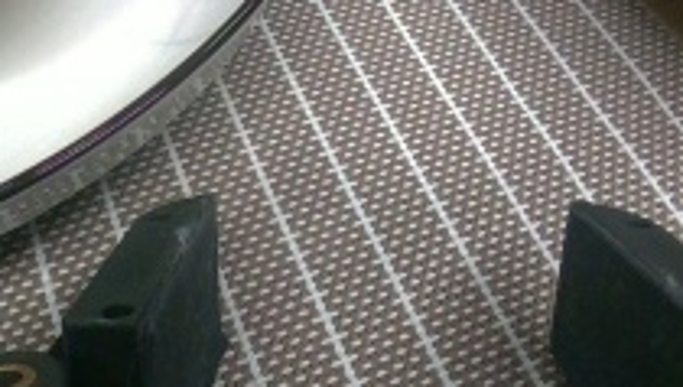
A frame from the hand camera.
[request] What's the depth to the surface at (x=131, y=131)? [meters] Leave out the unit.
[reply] 0.091
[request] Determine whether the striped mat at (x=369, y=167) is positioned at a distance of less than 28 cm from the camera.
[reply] yep
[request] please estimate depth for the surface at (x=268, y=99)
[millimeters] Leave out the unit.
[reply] 131
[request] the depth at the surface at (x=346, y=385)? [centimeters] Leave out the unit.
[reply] 10.2
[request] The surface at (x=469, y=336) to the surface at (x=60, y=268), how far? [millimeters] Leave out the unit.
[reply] 65
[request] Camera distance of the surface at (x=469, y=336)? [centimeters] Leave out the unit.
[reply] 10.8
